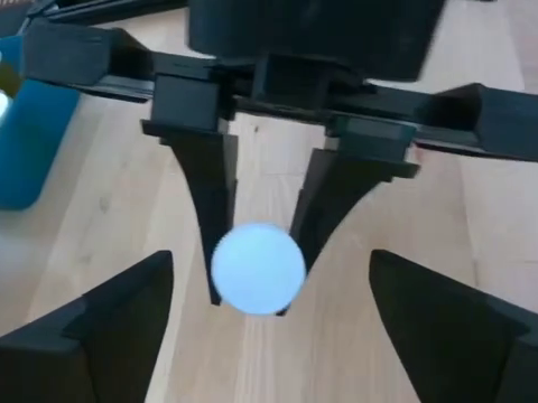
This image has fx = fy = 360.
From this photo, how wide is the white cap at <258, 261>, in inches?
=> I'd put it at 1.0 inches.
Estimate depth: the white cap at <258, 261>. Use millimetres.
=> Approximately 100 millimetres.
